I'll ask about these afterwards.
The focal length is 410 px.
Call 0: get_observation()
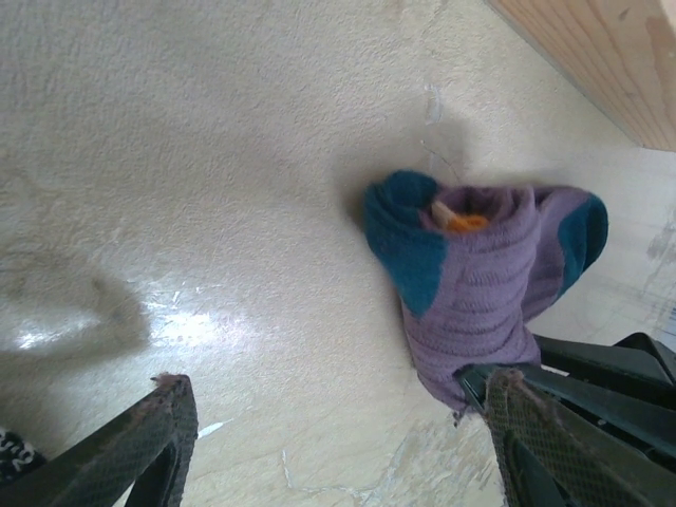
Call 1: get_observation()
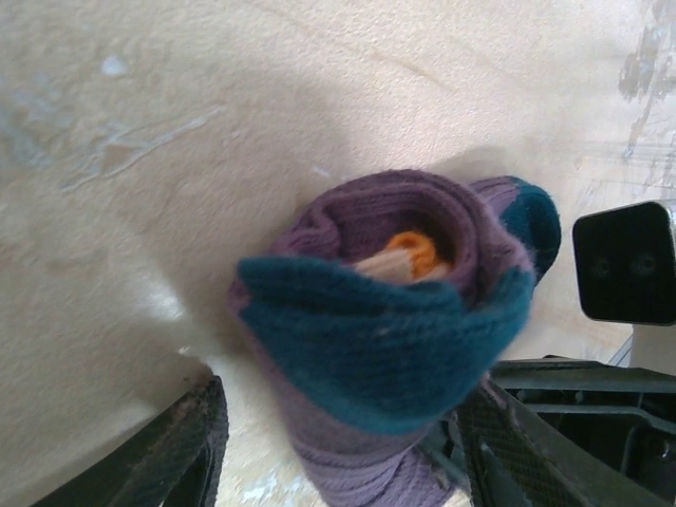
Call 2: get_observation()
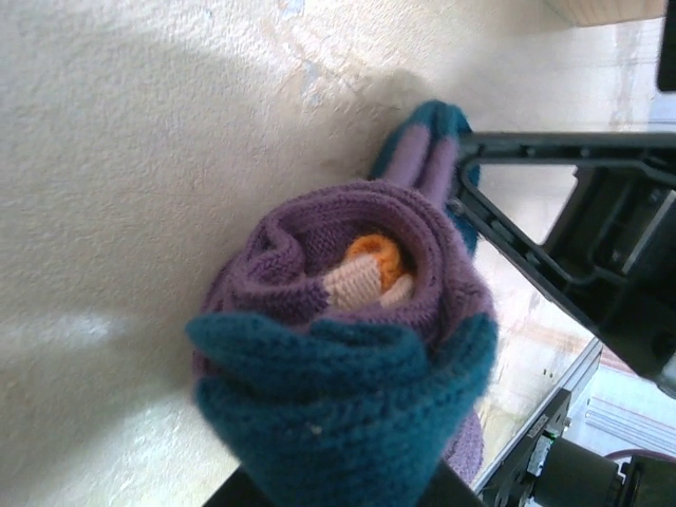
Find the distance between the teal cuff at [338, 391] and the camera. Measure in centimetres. That's 5.5 cm.
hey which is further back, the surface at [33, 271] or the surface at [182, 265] The surface at [182, 265] is farther.
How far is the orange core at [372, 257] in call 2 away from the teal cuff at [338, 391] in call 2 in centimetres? About 2.6 cm, straight-line.
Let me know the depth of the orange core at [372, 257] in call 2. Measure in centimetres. Depth: 7.3 cm.
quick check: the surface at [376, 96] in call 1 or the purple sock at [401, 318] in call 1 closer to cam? That would be the purple sock at [401, 318] in call 1.
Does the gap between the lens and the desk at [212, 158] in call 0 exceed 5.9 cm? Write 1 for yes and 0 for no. 1
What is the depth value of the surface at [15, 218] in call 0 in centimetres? Roughly 8.2 cm from the viewpoint.
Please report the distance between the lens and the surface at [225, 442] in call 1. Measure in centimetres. The surface at [225, 442] in call 1 sits about 9.5 cm away.
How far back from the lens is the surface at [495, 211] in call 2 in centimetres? Its depth is about 13.2 cm.
